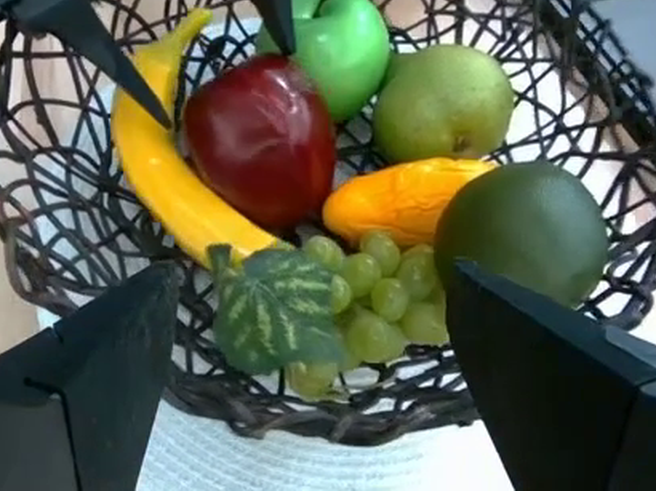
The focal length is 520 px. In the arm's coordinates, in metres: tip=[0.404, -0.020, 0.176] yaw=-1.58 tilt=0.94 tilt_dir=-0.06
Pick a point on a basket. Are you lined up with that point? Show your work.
Basket: at (597, 91)
Going straight down, the gripper lands at: (271, 434)
Gap right in the picture ≈ 0.251 m
Gap up in the picture ≈ 0.243 m
Picture right, in the arm's axes = (cos(yaw), sin(yaw)) = (cos(-1.58), sin(-1.58)) = (-0.009, -1.000)
Picture up, in the arm's axes = (-sin(yaw), cos(yaw)) = (1.000, -0.009)
Move = gap right · picture right + gap up · picture up = 0.251 · (-0.009, -1.000) + 0.243 · (1.000, -0.009) = (0.241, -0.253) m
New position = tip + move = (0.404, -0.020) + (0.241, -0.253) = (0.645, -0.273) m
Distance to move = √(0.241² + (-0.253)²) = 0.349 m
Lined up (within 0.02 m)? 0.349 ≥ 0.02, so no
